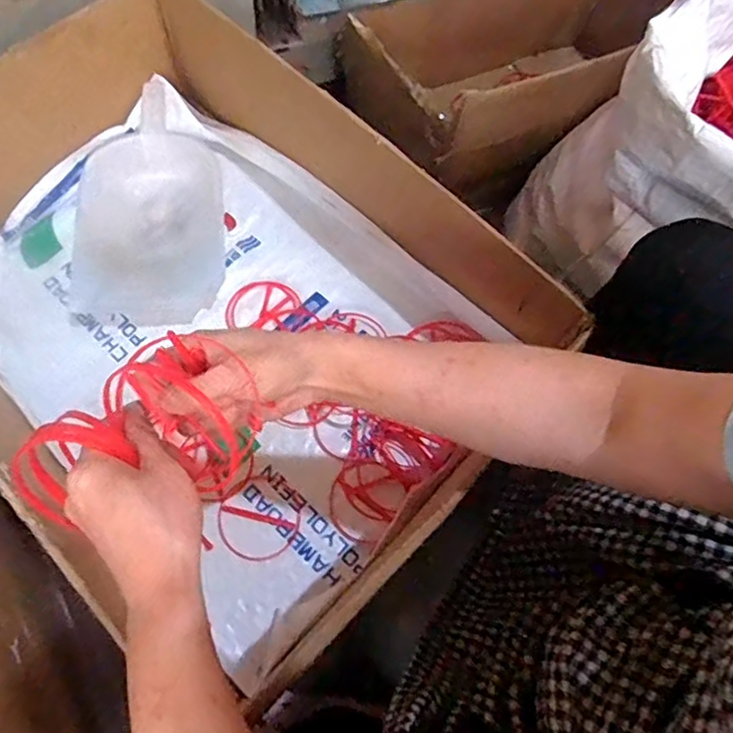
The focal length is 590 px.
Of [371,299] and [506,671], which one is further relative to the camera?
[371,299]

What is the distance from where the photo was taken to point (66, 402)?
0.611 meters

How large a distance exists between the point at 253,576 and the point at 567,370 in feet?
1.242

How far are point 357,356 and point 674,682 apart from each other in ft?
0.912

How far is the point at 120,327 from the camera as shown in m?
0.657

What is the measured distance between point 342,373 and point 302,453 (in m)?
0.268

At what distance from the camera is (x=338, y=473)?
2.066ft

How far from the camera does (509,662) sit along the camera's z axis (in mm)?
449

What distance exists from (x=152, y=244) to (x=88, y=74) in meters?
0.213

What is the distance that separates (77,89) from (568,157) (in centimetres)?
59.7

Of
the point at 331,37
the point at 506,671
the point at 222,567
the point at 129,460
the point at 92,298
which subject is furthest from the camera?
the point at 331,37

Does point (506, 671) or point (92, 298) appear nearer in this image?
point (506, 671)

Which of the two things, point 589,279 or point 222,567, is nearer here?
point 222,567

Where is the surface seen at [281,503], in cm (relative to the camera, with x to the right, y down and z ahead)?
(-9.1, 14.4, 61.8)

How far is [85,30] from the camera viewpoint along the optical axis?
63.5 centimetres

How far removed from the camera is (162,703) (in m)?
0.270

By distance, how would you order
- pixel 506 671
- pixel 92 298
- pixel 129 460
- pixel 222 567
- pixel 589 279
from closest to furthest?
pixel 129 460, pixel 506 671, pixel 222 567, pixel 92 298, pixel 589 279

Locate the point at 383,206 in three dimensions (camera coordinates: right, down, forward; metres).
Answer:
(0.018, -0.176, 0.642)

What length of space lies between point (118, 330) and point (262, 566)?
0.307 meters

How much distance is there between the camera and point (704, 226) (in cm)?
46.6

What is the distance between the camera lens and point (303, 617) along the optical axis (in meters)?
0.577

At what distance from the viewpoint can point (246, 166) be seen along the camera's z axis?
733 mm

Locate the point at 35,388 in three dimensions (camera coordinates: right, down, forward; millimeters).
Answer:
(-353, 23, 609)
